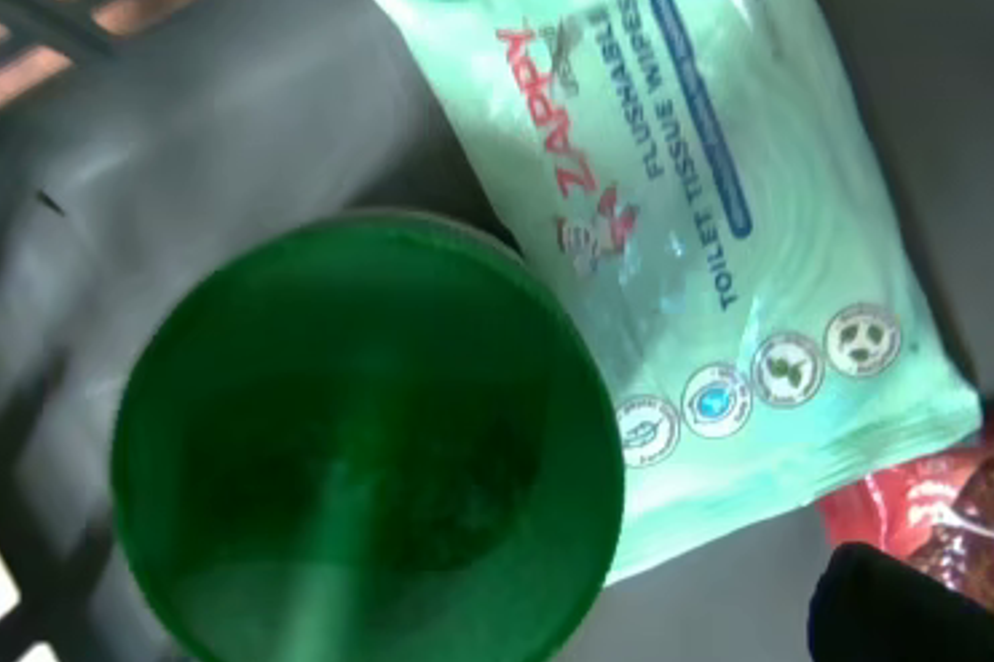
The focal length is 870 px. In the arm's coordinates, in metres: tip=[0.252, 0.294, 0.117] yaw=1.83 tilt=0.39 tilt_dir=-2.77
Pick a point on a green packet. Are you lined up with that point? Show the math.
Green packet: at (614, 30)
Going straight down, the gripper lands at: (390, 537)
Error right in the picture ≈ 0.039 m
Error up in the picture ≈ 0.076 m
Picture right, in the arm's axes = (cos(yaw), sin(yaw)) = (cos(1.83), sin(1.83)) = (-0.256, 0.967)
Picture up, in the arm's axes = (-sin(yaw), cos(yaw)) = (-0.967, -0.256)
Move = error right × picture right + error up × picture up = 0.039 × (-0.256, 0.967) + 0.076 × (-0.967, -0.256) = (-0.083, 0.018) m
Target = tip + move = (0.252, 0.294) + (-0.083, 0.018) = (0.169, 0.312) m
Length of the move = √((-0.083)² + 0.018²) = 0.085 m
Lined up (within 0.02 m)? 0.085 ≥ 0.02, so no
